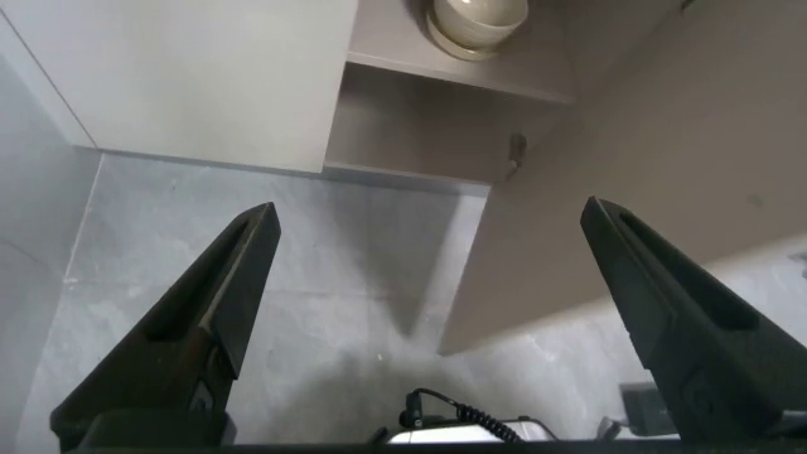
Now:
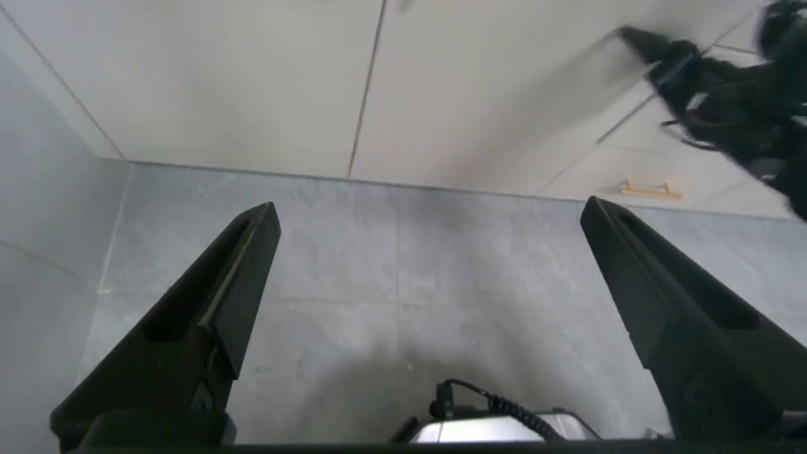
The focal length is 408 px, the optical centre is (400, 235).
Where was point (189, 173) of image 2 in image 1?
[162, 165]
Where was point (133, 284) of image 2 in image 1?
[101, 273]
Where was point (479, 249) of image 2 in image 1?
[448, 245]
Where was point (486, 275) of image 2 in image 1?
[454, 270]
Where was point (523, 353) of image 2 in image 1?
[489, 345]
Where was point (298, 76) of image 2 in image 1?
[277, 67]
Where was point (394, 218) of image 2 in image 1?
[366, 214]
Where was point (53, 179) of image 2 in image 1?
[23, 161]
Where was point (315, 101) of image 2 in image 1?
[293, 93]
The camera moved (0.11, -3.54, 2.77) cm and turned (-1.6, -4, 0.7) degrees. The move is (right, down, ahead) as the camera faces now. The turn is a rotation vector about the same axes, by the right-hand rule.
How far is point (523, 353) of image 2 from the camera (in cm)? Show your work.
Same point in image 1: (489, 345)
Lens distortion: small
With the camera's turn undone = (489, 345) rotated by (1.6, 4, -0.7) degrees = (520, 333)
Disparity in y = 333 − 353 = -20 px
Pixels from centre = 333 − 235 = 98 px
Depth = (focal length × move down − pixels from centre × move ahead) / disparity = (408 × (-3.54) − 98 × 2.77) / (-20) = (-1444.32 − 271.46) / (-20) = -1715.78 / (-20) = 85.8 cm
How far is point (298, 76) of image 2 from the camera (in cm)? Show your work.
Same point in image 1: (277, 67)
Lens distortion: small
With the camera's turn undone = (277, 67) rotated by (1.6, 4, -0.7) degrees = (304, 58)
Disparity in y = 58 − 76 = -18 px
Pixels from centre = 58 − 235 = -177 px
Depth = (focal length × move down − pixels from centre × move ahead) / disparity = (408 × (-3.54) − (-177) × 2.77) / (-18) = (-1444.32 − (-490.29)) / (-18) = -954.03 / (-18) = 53.0 cm
